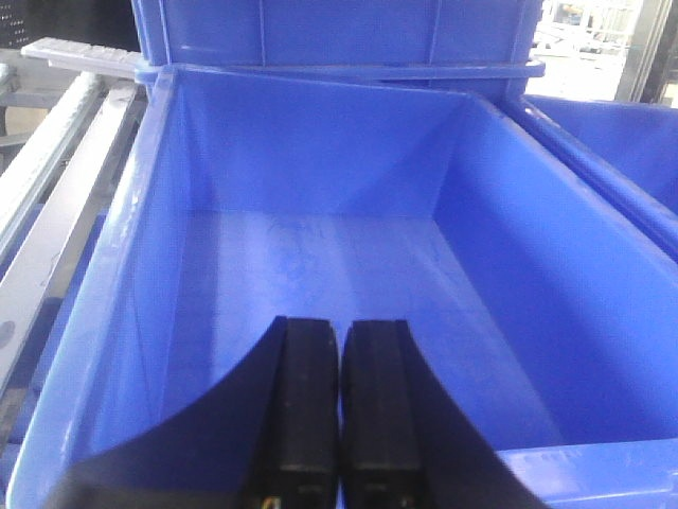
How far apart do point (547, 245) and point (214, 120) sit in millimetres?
358

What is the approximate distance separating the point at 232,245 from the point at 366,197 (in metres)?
0.177

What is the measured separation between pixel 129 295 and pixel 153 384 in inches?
4.25

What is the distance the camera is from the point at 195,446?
0.069m

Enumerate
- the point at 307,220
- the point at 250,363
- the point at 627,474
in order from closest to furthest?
the point at 250,363, the point at 627,474, the point at 307,220

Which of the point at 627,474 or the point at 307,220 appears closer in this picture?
the point at 627,474

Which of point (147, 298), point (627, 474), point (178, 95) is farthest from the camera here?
point (178, 95)

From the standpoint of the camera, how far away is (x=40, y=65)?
0.919 meters

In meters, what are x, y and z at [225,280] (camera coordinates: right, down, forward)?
(-0.100, 0.049, 0.523)

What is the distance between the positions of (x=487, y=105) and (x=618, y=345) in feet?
0.958

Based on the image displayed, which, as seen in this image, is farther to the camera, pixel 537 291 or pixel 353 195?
pixel 353 195

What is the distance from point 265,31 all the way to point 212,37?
0.185 feet

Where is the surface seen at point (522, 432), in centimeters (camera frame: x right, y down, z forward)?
(15.7, 15.9, 41.7)

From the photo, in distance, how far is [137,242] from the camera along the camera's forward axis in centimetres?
29.2

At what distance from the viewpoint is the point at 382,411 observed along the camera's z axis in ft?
0.276

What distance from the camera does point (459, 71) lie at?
59.7 cm

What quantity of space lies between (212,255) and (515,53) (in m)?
0.418

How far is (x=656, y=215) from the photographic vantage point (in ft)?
1.274

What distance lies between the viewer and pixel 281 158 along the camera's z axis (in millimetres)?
602

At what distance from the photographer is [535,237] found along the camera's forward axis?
1.502 feet

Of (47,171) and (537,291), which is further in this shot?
(47,171)

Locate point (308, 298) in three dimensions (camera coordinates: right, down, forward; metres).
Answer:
(-0.016, 0.067, 0.517)

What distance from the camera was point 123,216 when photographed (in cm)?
30.2
